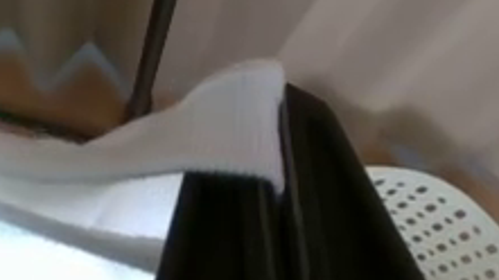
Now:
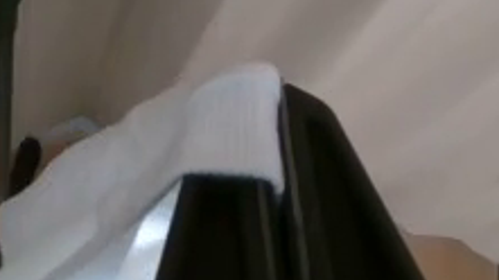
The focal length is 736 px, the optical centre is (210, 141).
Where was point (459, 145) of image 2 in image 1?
out of view
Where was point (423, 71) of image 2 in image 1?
out of view
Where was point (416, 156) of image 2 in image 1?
out of view
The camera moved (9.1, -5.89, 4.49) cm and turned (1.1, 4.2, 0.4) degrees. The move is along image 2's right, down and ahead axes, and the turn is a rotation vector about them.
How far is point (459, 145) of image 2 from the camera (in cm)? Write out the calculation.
Same point in image 1: out of view, so can't triangulate
Estimated depth ~ 109.0 cm
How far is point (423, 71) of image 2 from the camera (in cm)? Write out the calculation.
Same point in image 1: out of view, so can't triangulate
Estimated depth ~ 92.7 cm
